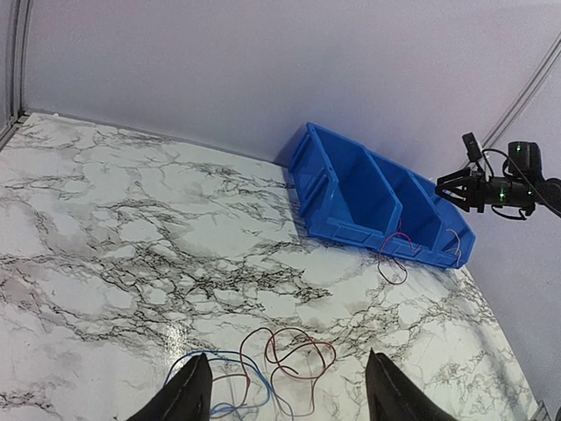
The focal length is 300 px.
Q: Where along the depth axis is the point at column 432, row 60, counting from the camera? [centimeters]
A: 55.2
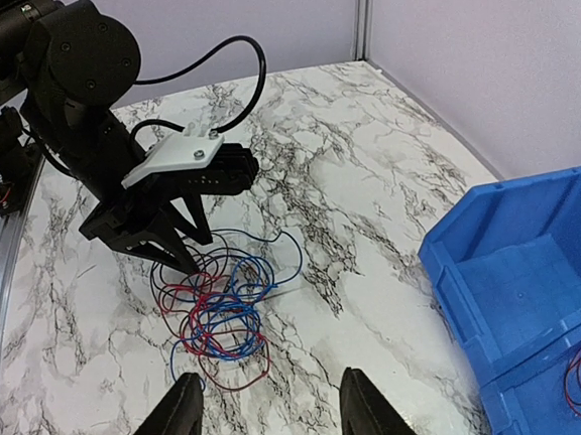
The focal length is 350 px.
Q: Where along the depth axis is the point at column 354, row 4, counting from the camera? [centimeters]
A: 70.2
